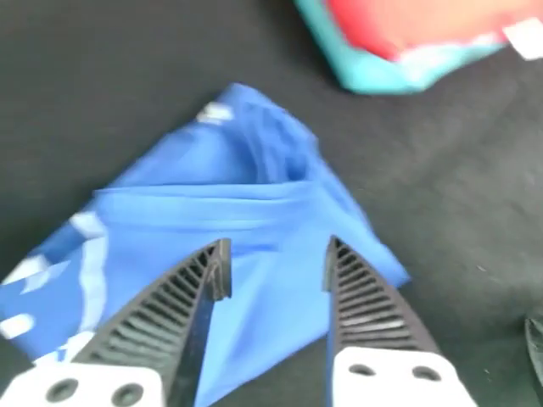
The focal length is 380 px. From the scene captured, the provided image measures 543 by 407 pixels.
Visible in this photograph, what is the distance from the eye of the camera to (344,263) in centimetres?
11.7

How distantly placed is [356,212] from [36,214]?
0.660 ft

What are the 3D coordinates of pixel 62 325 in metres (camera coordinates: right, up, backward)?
(-0.122, -0.078, -0.237)

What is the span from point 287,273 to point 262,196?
46 mm

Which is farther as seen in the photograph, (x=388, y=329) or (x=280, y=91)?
(x=280, y=91)

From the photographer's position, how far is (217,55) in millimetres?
243

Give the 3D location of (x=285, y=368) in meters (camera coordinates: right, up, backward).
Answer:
(0.013, -0.094, -0.213)

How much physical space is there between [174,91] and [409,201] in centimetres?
15.7

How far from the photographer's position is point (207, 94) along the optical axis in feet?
0.791

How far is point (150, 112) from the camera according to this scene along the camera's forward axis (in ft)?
0.805

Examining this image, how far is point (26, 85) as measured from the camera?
26.1cm

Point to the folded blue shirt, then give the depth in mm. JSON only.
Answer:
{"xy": [254, 195], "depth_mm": 221}

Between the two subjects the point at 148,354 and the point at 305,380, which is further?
the point at 305,380

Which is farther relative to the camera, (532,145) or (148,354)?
(532,145)

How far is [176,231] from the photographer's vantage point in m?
0.233

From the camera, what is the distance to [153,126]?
24.4 centimetres

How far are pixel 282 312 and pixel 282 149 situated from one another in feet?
0.310

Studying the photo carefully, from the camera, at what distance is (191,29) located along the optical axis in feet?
0.815
